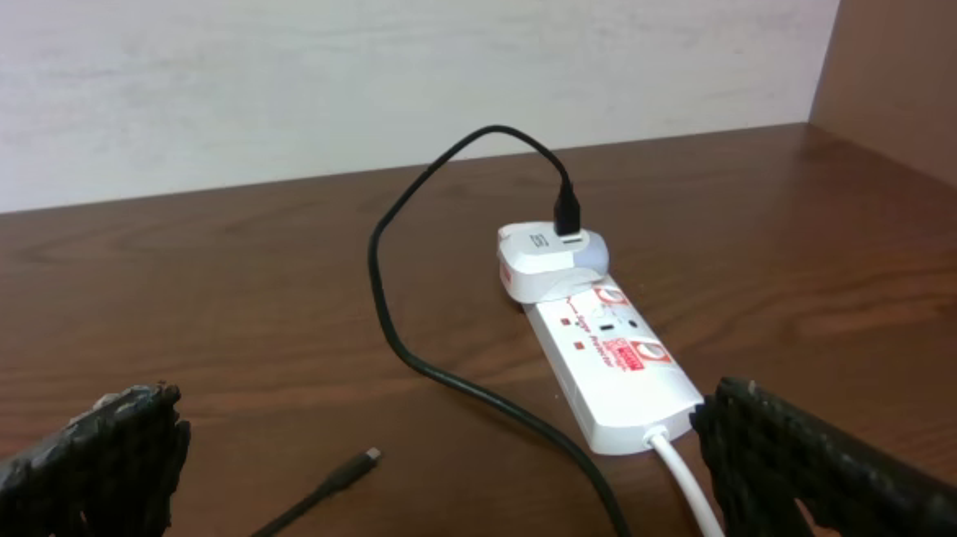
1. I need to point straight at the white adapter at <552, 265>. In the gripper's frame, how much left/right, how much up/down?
7.8 centimetres to the right; 8.5 centimetres down
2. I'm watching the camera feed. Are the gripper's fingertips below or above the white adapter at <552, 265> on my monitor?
below
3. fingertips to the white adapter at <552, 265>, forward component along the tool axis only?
23.2 centimetres
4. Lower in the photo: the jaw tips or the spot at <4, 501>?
the spot at <4, 501>
